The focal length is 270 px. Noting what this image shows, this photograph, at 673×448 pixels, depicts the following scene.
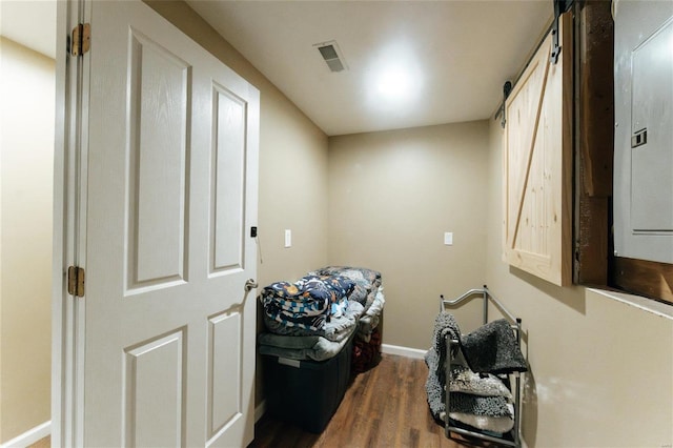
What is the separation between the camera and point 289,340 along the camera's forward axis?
5.45ft

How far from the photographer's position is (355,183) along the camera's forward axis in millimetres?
2957

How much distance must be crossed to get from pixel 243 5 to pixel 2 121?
143 cm

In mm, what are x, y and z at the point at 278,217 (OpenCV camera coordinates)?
(-455, -53, 2078)

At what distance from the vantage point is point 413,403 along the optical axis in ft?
6.62

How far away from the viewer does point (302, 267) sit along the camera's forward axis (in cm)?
246

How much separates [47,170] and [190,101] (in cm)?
118

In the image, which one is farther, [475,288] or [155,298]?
[475,288]

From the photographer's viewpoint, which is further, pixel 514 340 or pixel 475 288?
pixel 475 288

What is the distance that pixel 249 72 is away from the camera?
176 centimetres

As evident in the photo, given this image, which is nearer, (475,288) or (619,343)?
(619,343)

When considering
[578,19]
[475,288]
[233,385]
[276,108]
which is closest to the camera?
[578,19]

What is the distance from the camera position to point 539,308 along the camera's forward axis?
4.50 ft

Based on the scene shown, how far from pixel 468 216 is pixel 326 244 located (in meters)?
1.50

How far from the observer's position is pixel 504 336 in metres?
1.49

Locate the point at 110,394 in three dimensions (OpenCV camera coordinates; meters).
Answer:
(-0.77, 0.59, 0.91)

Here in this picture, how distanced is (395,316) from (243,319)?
1.78m

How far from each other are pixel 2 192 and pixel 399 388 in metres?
2.87

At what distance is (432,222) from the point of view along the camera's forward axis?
8.84ft

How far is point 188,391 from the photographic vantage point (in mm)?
1178

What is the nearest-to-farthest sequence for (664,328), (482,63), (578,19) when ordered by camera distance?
(664,328) → (578,19) → (482,63)

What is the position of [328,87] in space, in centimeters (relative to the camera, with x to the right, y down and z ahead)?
(-6, -104, 203)

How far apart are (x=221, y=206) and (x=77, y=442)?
3.16ft
